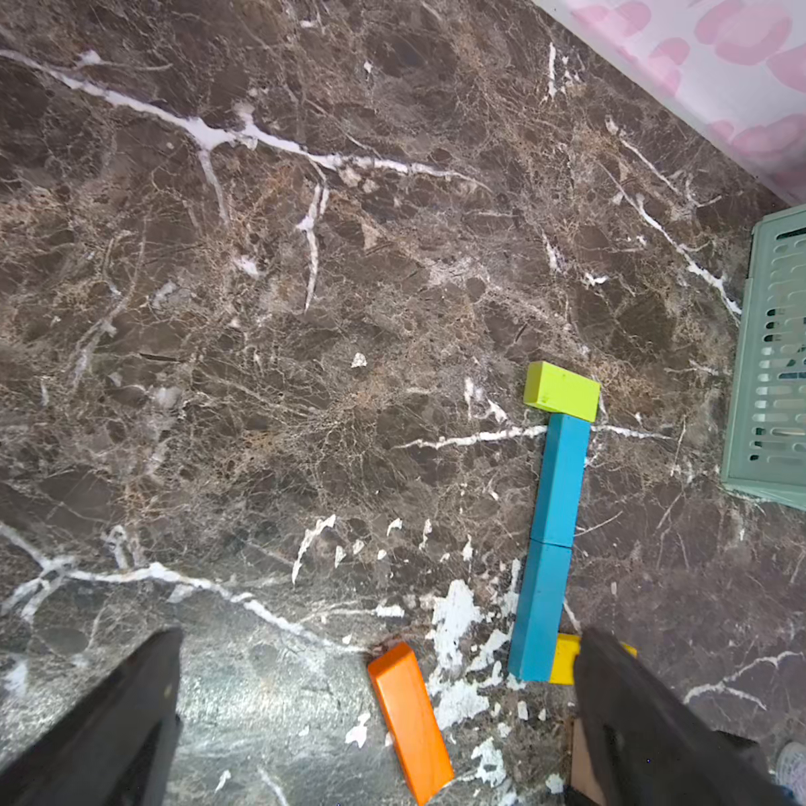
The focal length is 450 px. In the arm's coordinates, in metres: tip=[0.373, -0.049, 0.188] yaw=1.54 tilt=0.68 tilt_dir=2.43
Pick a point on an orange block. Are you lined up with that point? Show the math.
Orange block: at (409, 719)
Going straight down, the gripper lands at: (236, 513)
Error right in the picture ~ 0.104 m
Error up in the picture ~ -0.128 m
Picture right, in the arm's axes = (cos(yaw), sin(yaw)) = (cos(1.54), sin(1.54)) = (0.031, 1.000)
Picture up, in the arm's axes = (-sin(yaw), cos(yaw)) = (-1.000, 0.031)
Move = error right * picture right + error up * picture up = 0.104 * (0.031, 1.000) + (-0.128) * (-1.000, 0.031) = (0.131, 0.100) m
Goal = tip + move = (0.373, -0.049) + (0.131, 0.100) = (0.504, 0.051) m
Distance to move = sqrt(0.131**2 + 0.100**2) = 0.165 m
Lined up (within 0.02 m)? 0.165 >= 0.02, so no
